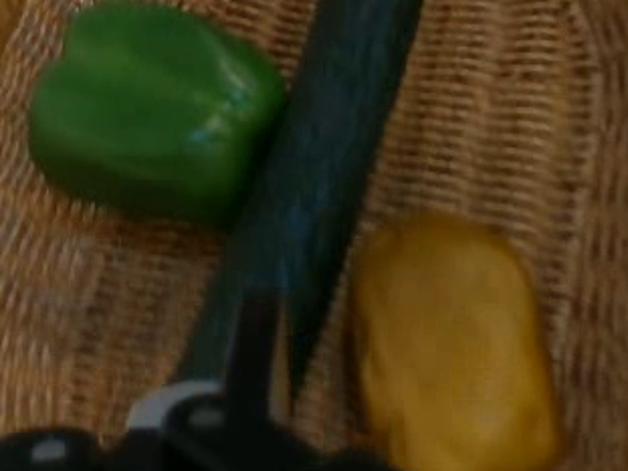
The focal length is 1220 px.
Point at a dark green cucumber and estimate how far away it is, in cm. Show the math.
Pixel: (289, 239)
Endpoints: (310, 34), (402, 69)
Size in pixels = sqrt((402 - 310)**2 + (69 - 34)**2) = 98 px
Actual size ~ 3.3 cm
Distance = focal length * actual size / size in pixels = 1220 * 3.3 / 98 = 41.1 cm
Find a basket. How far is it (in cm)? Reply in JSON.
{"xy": [572, 110], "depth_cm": 43.4}
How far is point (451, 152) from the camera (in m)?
0.437
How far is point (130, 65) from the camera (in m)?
0.404
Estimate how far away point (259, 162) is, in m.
0.404
